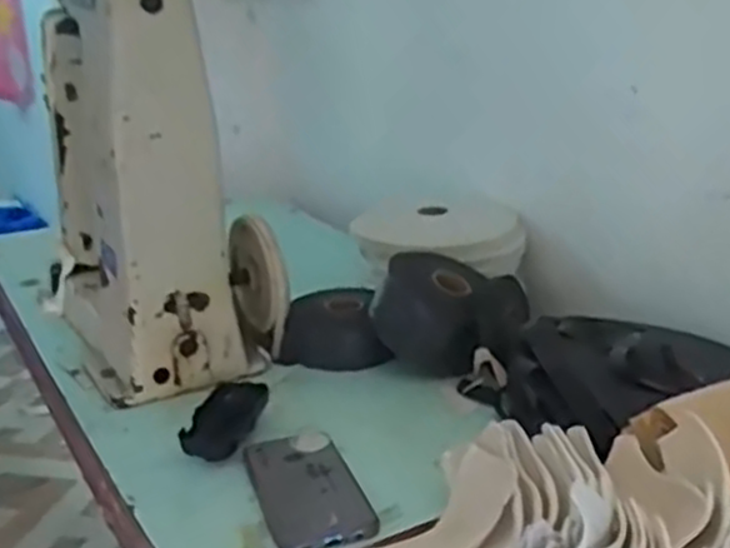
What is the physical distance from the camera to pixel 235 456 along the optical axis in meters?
0.765

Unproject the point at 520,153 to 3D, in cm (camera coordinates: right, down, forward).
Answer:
(25.9, -20.1, 149.5)

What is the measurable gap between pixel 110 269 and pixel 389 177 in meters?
0.765

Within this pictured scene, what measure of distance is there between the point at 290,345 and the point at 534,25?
61.7 centimetres

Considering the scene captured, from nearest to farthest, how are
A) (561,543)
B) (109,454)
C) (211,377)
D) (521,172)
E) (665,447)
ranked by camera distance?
(561,543) → (665,447) → (109,454) → (211,377) → (521,172)

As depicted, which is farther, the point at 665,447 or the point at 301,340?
the point at 301,340

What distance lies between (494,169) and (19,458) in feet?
4.507

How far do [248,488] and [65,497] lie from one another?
139.6 centimetres

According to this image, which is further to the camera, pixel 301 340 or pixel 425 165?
pixel 425 165

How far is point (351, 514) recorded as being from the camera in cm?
66.6

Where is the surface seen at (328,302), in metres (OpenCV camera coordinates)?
(-0.040, 0.031, 0.978)

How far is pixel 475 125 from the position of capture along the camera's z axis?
146.0 centimetres

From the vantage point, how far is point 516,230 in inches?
41.59

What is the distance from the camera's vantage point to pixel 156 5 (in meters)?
0.769

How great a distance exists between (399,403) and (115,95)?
382mm

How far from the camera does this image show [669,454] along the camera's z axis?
65.8 cm

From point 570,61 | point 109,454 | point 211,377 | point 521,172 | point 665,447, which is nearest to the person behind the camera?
point 665,447

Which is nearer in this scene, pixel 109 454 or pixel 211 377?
pixel 109 454

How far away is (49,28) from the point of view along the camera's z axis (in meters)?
1.032

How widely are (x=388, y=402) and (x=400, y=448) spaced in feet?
0.177

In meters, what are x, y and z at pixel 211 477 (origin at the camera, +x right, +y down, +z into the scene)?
(-0.125, 0.166, 0.738)

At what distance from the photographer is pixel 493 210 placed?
1121mm

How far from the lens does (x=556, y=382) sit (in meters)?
0.755
